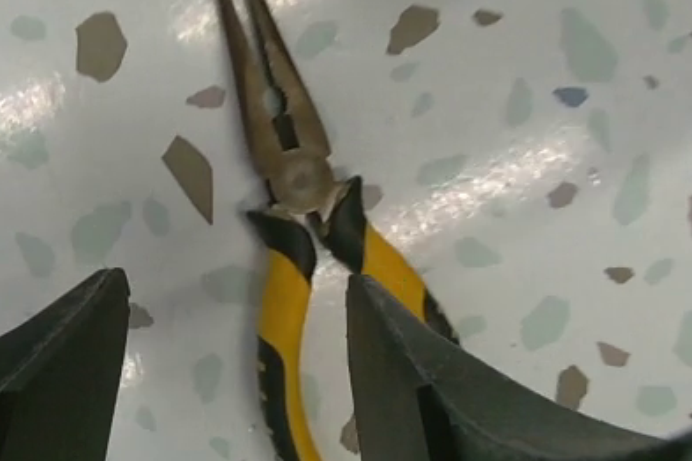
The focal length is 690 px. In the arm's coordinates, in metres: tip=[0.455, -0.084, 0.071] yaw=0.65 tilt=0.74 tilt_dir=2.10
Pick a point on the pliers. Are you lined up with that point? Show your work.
Pliers: pixel (291, 257)
Going straight down, the gripper lands at: (221, 235)
Gap right in the picture ~ 0.020 m
Gap up in the picture ~ -0.005 m
Picture right, in the arm's axes = (cos(yaw), sin(yaw)) = (cos(0.65), sin(0.65)) = (0.796, 0.605)
Picture up, in the arm's axes = (-sin(yaw), cos(yaw)) = (-0.605, 0.796)
Move = gap right * picture right + gap up * picture up = 0.020 * (0.796, 0.605) + (-0.005) * (-0.605, 0.796) = (0.019, 0.008) m
Target = tip + move = (0.455, -0.084) + (0.019, 0.008) = (0.474, -0.076) m
Length of the move = sqrt(0.019**2 + 0.008**2) = 0.021 m
Lined up (within 0.02 m)? 0.021 >= 0.02, so no
